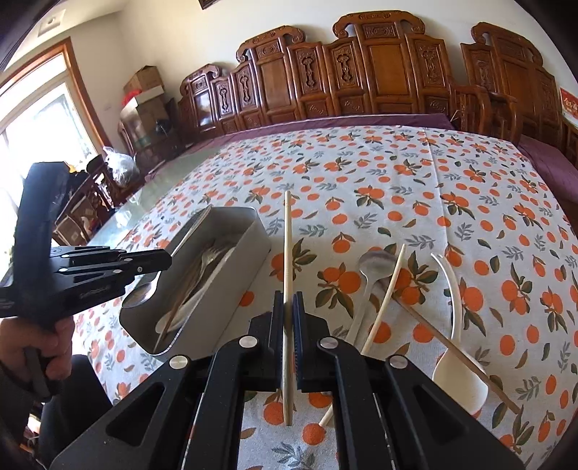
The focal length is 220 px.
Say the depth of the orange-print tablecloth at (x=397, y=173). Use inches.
13.4 inches
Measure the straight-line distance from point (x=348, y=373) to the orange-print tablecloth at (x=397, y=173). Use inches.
14.4 inches
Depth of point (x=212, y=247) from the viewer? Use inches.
12.9 inches
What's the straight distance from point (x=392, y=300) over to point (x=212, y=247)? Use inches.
10.2 inches
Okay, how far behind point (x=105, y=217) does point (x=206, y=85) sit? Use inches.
14.2 inches
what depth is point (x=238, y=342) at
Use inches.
3.1 inches
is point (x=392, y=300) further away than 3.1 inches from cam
yes
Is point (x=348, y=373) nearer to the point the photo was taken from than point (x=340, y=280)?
yes
